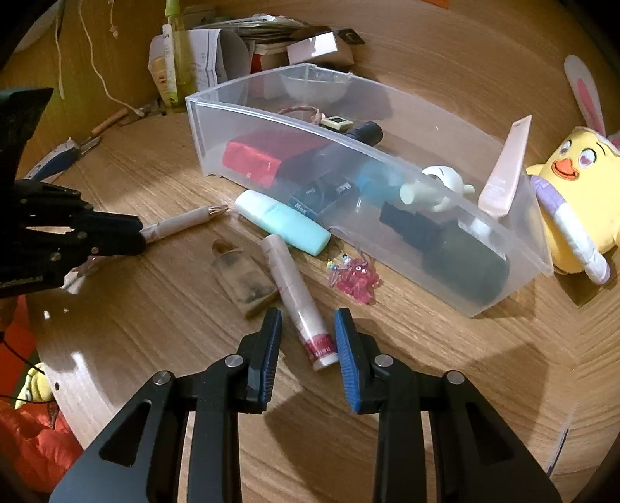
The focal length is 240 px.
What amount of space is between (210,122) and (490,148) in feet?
0.830

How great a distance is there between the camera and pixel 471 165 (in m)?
0.193

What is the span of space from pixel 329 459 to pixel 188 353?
0.095 m

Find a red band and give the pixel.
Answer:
(320,346)

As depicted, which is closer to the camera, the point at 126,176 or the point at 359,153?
the point at 359,153

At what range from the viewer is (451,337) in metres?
0.129

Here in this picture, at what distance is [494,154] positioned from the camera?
0.167 m

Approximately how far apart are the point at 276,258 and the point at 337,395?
8.3 cm

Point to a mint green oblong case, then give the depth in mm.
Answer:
(283, 223), 154 mm

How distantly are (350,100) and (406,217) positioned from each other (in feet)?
0.611

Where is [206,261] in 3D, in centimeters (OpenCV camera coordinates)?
(-6.5, 0.2, 14.9)

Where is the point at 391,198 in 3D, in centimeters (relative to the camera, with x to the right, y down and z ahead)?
(4.3, -3.0, 11.4)

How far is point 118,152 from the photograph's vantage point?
232mm

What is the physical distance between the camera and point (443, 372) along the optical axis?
4.59 inches

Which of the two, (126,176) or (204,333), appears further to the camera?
(126,176)

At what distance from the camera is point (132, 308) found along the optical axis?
0.407ft

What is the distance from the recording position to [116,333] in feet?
0.370

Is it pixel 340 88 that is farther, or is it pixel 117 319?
pixel 340 88

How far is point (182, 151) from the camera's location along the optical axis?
0.225 meters
